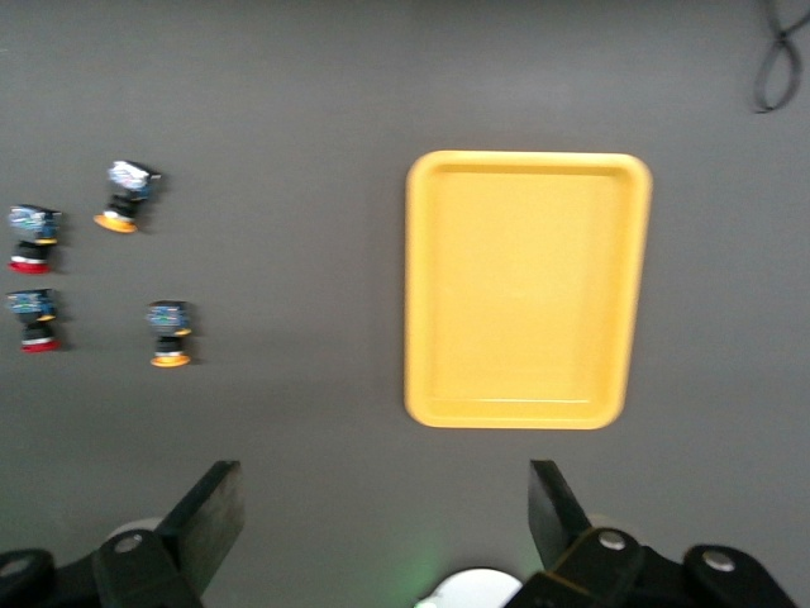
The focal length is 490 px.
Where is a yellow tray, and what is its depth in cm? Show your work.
Pixel: (527, 240)
Opposite edges: (524, 427), (530, 153)
Span in pixels = sqrt((530 - 524)**2 + (427 - 153)**2) = 274 px
Actual span ~ 33.2 cm
Distance from the camera = focal length * actual span / span in pixels = 490 * 33.2 / 274 = 59.4 cm
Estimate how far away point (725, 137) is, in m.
0.548
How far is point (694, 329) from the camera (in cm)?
60.6
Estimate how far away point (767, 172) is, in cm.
55.7
